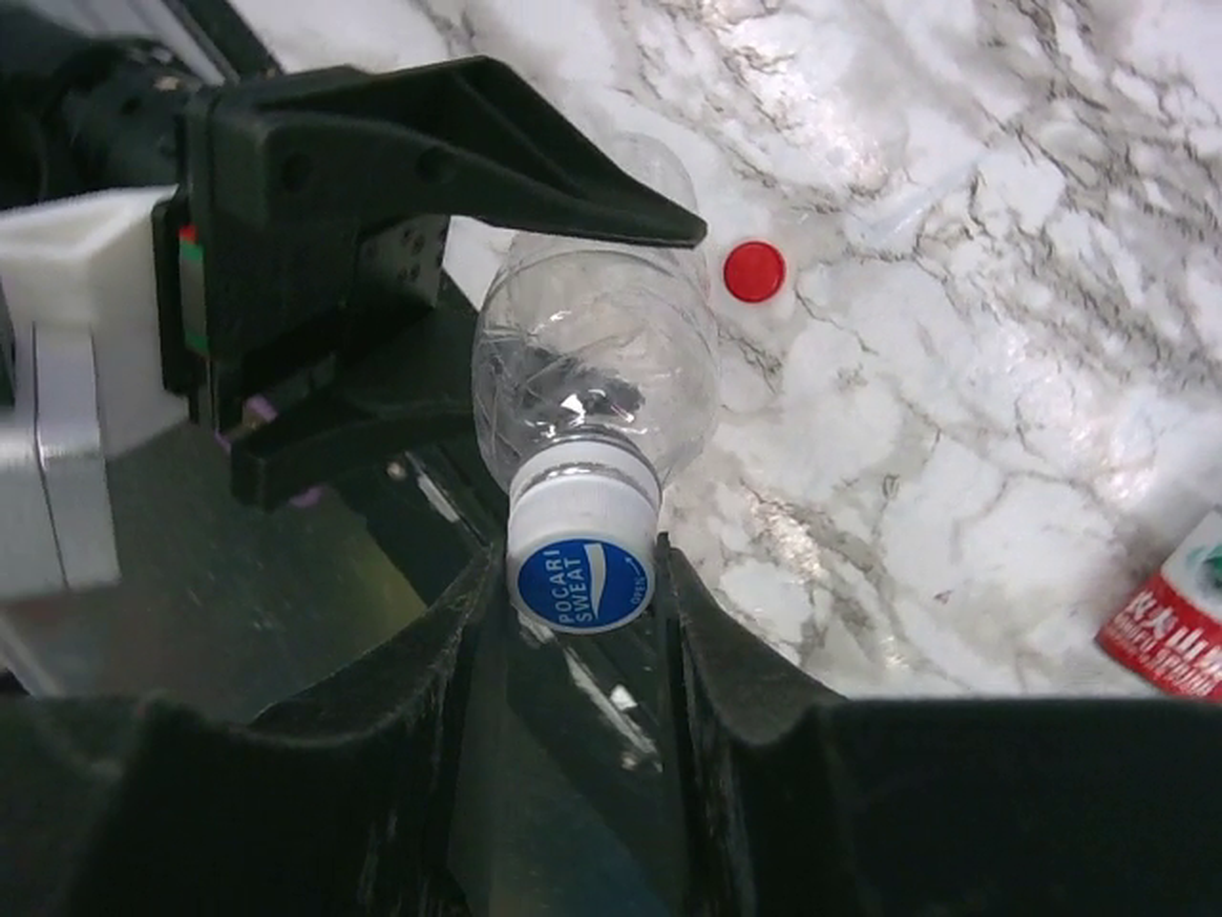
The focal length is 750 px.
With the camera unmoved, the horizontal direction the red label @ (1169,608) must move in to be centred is left.
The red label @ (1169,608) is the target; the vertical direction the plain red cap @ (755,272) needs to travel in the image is down.
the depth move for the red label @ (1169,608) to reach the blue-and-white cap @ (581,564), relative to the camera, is closer
